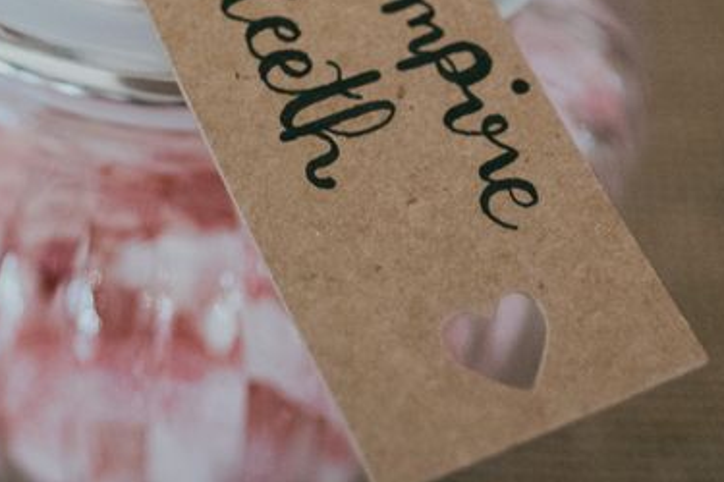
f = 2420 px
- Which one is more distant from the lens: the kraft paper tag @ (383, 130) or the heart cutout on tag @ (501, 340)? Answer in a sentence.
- I think the heart cutout on tag.
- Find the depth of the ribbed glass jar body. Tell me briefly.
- Close to 32.2 centimetres.
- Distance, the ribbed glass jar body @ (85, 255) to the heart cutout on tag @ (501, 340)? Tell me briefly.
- 5.9 centimetres
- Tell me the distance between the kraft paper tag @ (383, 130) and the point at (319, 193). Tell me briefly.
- About 1.1 centimetres.
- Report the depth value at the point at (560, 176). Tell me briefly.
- Somewhere near 28.1 centimetres.
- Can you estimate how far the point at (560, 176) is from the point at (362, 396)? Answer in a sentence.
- They're about 3.5 centimetres apart.
